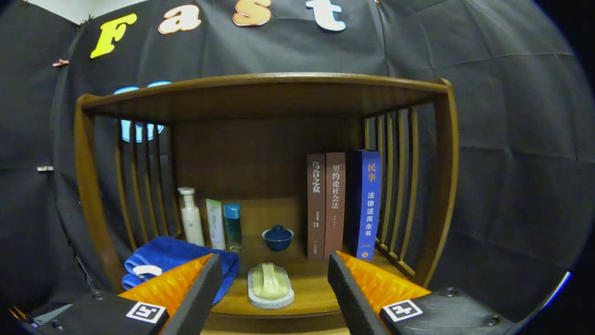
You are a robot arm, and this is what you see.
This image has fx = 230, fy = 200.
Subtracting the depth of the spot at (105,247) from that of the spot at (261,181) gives thirty-six centimetres.
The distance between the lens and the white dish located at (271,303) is thirty centimetres.
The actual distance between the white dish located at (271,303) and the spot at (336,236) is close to twenty-two centimetres.
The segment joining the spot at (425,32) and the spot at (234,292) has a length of one hundred thirty-three centimetres.
